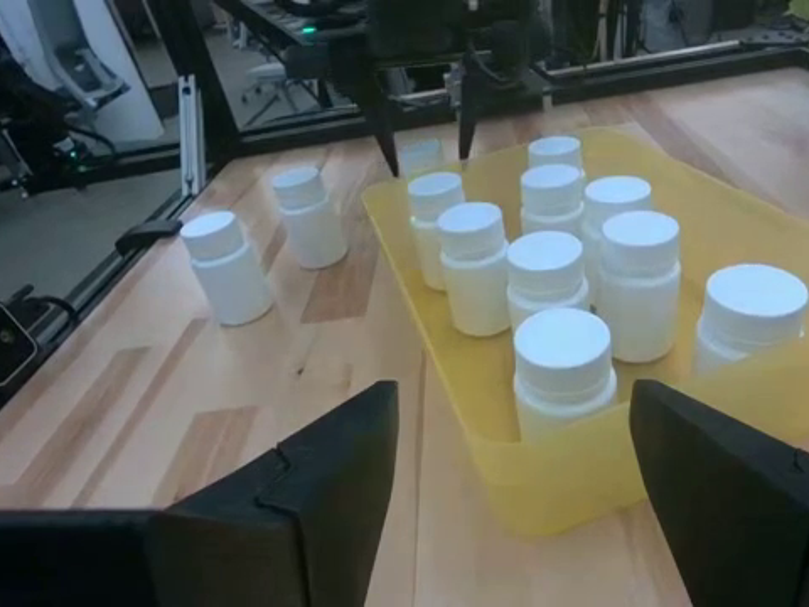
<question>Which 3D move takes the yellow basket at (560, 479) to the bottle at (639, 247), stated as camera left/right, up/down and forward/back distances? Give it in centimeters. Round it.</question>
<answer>5 centimetres right, 9 centimetres up, 6 centimetres forward</answer>
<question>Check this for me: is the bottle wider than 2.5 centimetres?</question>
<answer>yes</answer>
